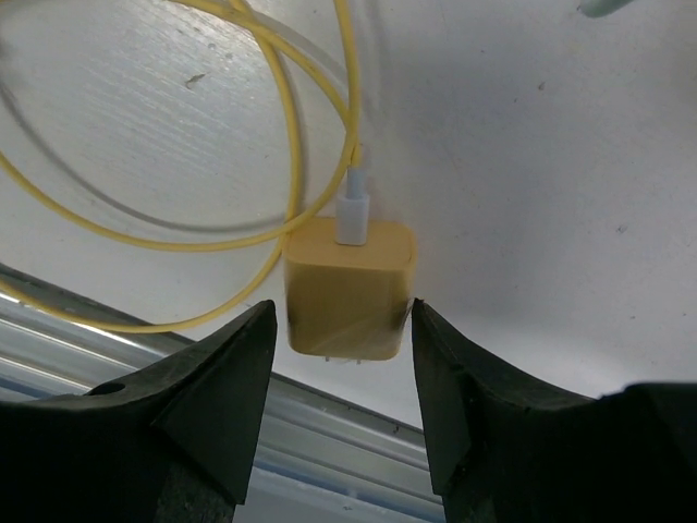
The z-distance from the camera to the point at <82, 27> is 12.0 cm.
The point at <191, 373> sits 8.6 cm from the camera.
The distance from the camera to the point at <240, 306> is 17.9 cm.
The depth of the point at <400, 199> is 14.6 cm.
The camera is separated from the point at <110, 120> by 13.5 cm.
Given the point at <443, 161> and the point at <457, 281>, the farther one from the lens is the point at <457, 281>.
